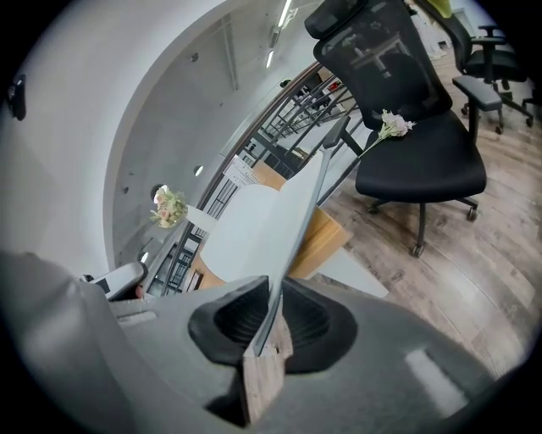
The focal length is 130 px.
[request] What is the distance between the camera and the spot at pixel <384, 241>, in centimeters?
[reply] The depth of the spot at pixel <384, 241> is 62.3 centimeters.
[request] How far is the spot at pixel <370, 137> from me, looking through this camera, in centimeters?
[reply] The spot at pixel <370, 137> appears at a camera distance of 54.1 centimeters.
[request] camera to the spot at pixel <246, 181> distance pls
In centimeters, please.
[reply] The range from the camera to the spot at pixel <246, 181> is 46.1 centimeters.
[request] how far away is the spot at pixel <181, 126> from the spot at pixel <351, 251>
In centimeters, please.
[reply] The Euclidean distance from the spot at pixel <351, 251> to the spot at pixel <181, 126> measures 506.1 centimeters.
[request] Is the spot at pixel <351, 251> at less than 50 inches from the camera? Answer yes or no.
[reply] yes
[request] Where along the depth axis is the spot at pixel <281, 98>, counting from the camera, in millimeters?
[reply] The spot at pixel <281, 98> sits 877 millimeters from the camera.
